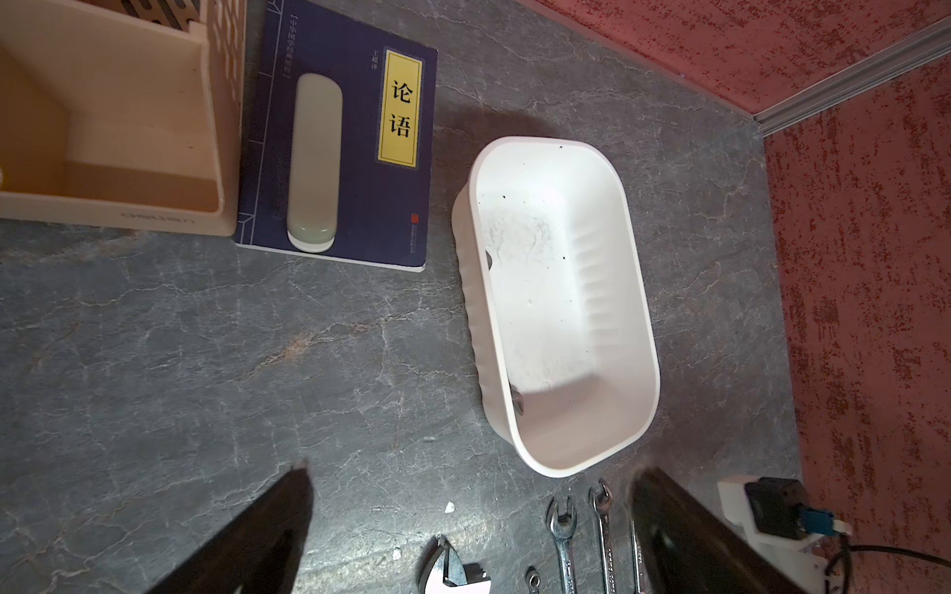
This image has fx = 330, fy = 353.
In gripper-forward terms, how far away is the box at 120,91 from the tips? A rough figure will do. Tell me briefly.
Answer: Looks like 14 centimetres.
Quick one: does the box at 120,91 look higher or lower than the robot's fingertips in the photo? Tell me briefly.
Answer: In the photo, the box at 120,91 appears higher than the robot's fingertips.
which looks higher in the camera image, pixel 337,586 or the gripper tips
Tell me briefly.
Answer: In the camera image, the gripper tips appear higher than pixel 337,586.
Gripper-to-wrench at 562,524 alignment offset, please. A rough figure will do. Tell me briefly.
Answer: I'd say 9 centimetres to the right and 24 centimetres down.
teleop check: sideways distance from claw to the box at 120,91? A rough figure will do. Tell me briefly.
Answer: It comes to 19 centimetres to the left.
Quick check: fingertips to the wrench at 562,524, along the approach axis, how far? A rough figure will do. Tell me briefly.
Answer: Around 13 centimetres to go.
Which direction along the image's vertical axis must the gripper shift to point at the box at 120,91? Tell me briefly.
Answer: Camera frame says up.
